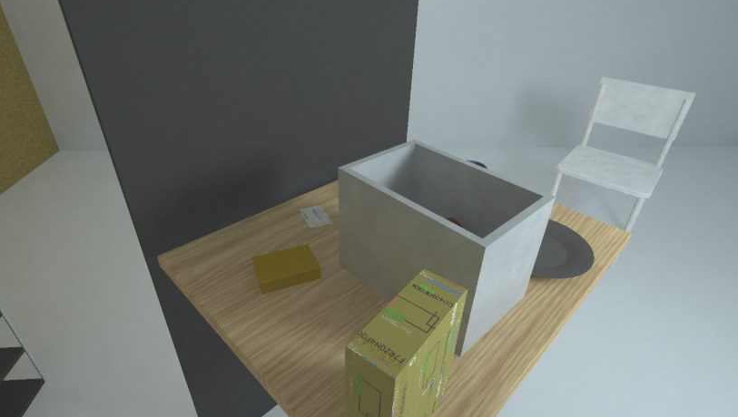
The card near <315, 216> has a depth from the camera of 972 mm.
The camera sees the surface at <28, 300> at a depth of 1825 mm.
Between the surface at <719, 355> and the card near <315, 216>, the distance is 1835 mm.
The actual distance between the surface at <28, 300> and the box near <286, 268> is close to 1758 mm.
